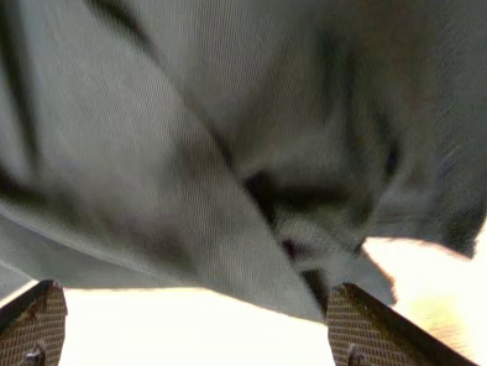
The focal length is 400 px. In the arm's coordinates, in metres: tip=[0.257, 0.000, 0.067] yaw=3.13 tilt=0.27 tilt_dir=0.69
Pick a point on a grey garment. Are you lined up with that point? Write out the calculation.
Grey garment: at (118, 113)
Spot straight below the gripper: (235, 144)
Gap right in the image ≈ -0.044 m
Gap up in the image ≈ 0.010 m
Image right, in the arm's axes = (cos(yaw), sin(yaw)) = (cos(3.13), sin(3.13)) = (-1.000, 0.012)
Image up, in the arm's axes = (-sin(yaw), cos(yaw)) = (-0.012, -1.000)
Move = gap right * image right + gap up * image up = -0.044 * (-1.000, 0.012) + 0.010 * (-0.012, -1.000) = (0.044, -0.011) m
Target = tip + move = (0.257, 0.000) + (0.044, -0.011) = (0.301, -0.011) m
Distance to move = sqrt(0.044^2 + (-0.011)^2) = 0.045 m
Lined up (within 0.02 m)? 0.045 >= 0.02, so no
